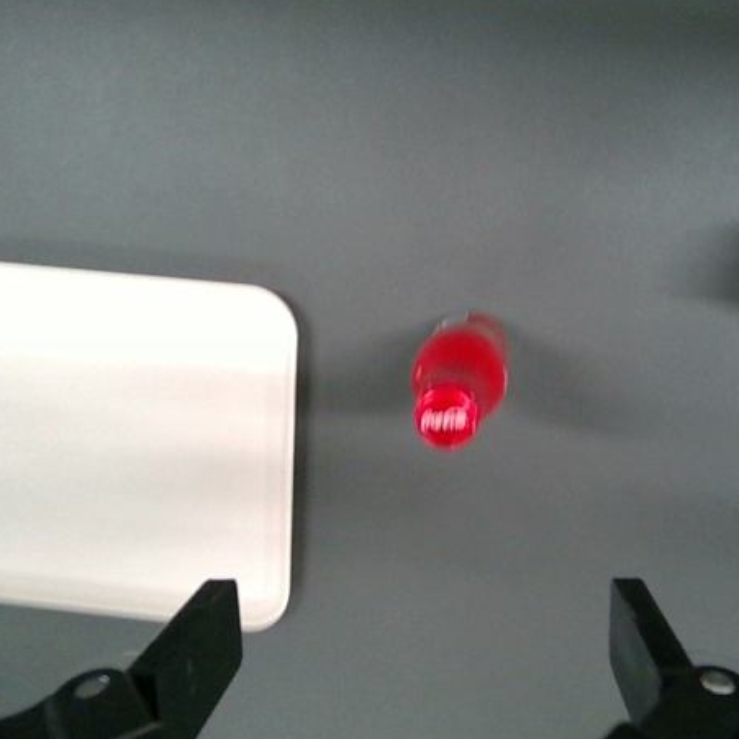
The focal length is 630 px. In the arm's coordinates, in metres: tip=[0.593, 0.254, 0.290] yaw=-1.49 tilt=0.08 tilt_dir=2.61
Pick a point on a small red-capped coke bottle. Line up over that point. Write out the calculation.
Small red-capped coke bottle: pixel (454, 379)
Where the gripper would land: (449, 444)
Offset right in the picture: about 0.002 m
Offset up in the picture: about 0.025 m
Picture right, in the arm's axes = (cos(yaw), sin(yaw)) = (cos(-1.49), sin(-1.49)) = (0.081, -0.997)
Picture up, in the arm's axes = (-sin(yaw), cos(yaw)) = (0.997, 0.081)
Move = offset right * picture right + offset up * picture up = 0.002 * (0.081, -0.997) + 0.025 * (0.997, 0.081) = (0.025, 0.000) m
Goal = tip + move = (0.593, 0.254) + (0.025, 0.000) = (0.618, 0.254) m
Length of the move = sqrt(0.025^2 + 0.000^2) = 0.025 m
Already lined up (within 0.02 m)? 0.025 >= 0.02, so no
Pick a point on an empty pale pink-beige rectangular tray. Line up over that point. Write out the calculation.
Empty pale pink-beige rectangular tray: pixel (92, 441)
Where the gripper would land: (449, 444)
Offset right in the picture: about -0.285 m
Offset up in the picture: about -0.053 m
Picture right, in the arm's axes = (cos(yaw), sin(yaw)) = (cos(-1.49), sin(-1.49)) = (0.081, -0.997)
Picture up, in the arm's axes = (-sin(yaw), cos(yaw)) = (0.997, 0.081)
Move = offset right * picture right + offset up * picture up = -0.285 * (0.081, -0.997) + (-0.053) * (0.997, 0.081) = (-0.076, 0.280) m
Goal = tip + move = (0.593, 0.254) + (-0.076, 0.280) = (0.517, 0.534) m
Length of the move = sqrt((-0.076)^2 + 0.280^2) = 0.290 m
Already lined up (within 0.02 m)? 0.290 >= 0.02, so no
